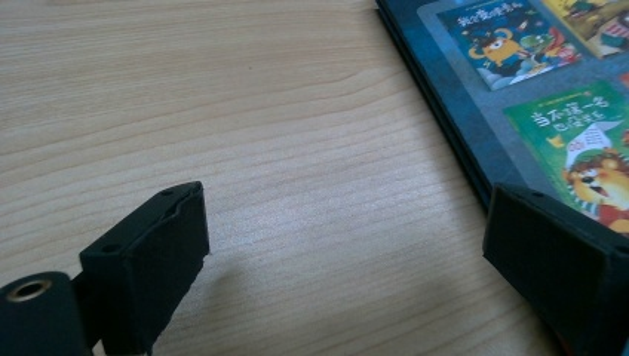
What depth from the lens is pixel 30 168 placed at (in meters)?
0.126

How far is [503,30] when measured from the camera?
14.3 centimetres

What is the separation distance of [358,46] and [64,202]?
0.483 feet

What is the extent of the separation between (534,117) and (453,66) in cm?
3.9

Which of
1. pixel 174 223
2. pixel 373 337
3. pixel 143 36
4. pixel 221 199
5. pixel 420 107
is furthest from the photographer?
pixel 143 36

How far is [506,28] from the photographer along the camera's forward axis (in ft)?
0.470

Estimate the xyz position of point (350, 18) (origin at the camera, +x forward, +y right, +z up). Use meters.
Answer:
(0.180, 0.020, 0.090)

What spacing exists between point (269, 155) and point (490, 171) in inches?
3.29

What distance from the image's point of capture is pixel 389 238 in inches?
4.49

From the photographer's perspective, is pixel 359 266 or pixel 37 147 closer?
pixel 359 266

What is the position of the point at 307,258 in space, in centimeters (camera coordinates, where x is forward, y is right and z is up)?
(11.0, -0.3, -2.7)

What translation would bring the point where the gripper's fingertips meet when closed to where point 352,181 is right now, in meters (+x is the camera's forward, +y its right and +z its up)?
(0.012, 0.005, 0.006)

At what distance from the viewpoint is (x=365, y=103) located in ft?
0.482

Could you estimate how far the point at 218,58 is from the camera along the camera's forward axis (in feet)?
0.526

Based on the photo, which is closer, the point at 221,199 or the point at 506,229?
the point at 506,229

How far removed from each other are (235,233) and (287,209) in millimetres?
20

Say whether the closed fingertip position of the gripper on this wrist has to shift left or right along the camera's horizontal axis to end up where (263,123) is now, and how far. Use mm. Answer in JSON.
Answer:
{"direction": "left", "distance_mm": 32}

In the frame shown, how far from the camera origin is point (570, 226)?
0.215ft

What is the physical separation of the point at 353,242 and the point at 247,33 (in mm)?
125

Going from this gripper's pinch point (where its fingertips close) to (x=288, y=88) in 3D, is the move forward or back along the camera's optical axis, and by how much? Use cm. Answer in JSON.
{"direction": "forward", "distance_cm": 3.7}

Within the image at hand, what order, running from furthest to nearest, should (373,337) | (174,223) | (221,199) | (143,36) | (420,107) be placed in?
(143,36) → (420,107) → (221,199) → (373,337) → (174,223)

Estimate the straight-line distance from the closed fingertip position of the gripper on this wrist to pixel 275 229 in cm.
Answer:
2.6

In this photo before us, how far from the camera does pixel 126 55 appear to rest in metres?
0.160

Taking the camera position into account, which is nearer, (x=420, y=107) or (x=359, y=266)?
(x=359, y=266)

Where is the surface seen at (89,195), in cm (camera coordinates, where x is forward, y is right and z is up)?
(12.0, -8.5, -0.6)

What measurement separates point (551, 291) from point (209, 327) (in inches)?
3.59

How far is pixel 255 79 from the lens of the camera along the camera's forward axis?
0.503 ft
